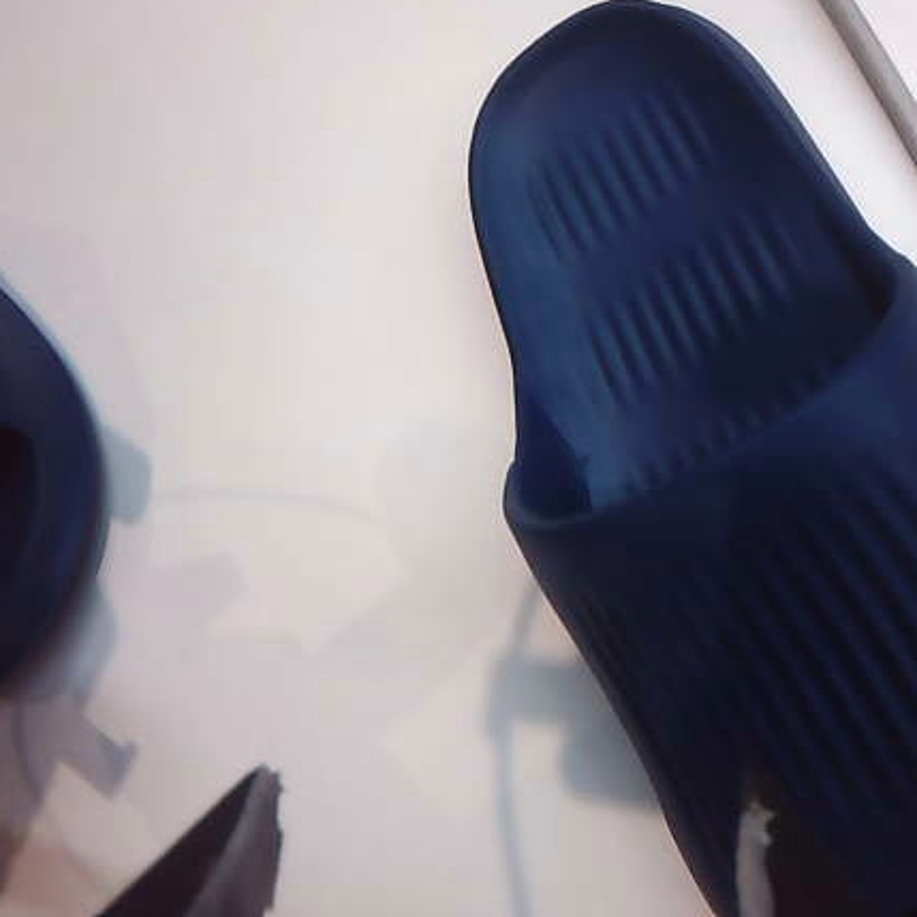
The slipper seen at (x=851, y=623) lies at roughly 16.9 centimetres from the camera.
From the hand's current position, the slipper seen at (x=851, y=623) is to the right.
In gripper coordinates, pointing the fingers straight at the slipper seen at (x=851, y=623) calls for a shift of 5.1 centimetres right and 4.0 centimetres down.
